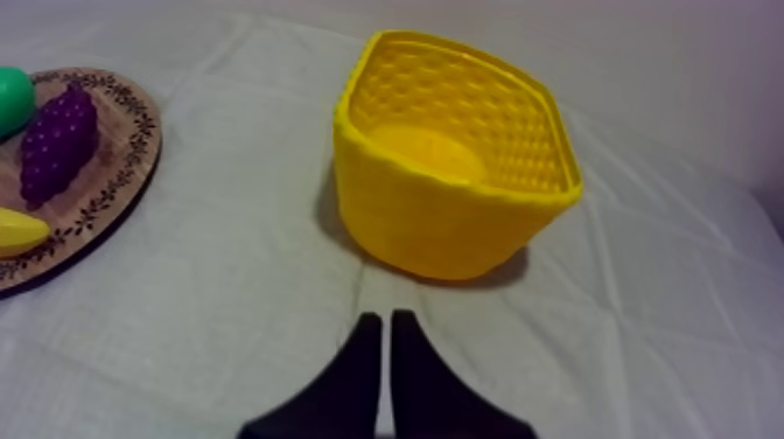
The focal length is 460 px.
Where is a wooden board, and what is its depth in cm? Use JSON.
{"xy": [79, 214], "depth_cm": 28.0}
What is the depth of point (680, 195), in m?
0.566
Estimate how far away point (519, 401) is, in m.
0.292
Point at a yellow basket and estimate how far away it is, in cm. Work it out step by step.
Location: (483, 201)
Endpoints: (336, 113), (557, 213)
Apparent span = sqrt((557 - 336)^2 + (213 - 113)^2) = 243 px
True span: about 15.5 cm
Depth = focal length * true span / apparent span = 460 * 15.5 / 243 = 29.3 cm
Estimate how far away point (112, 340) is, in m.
0.237
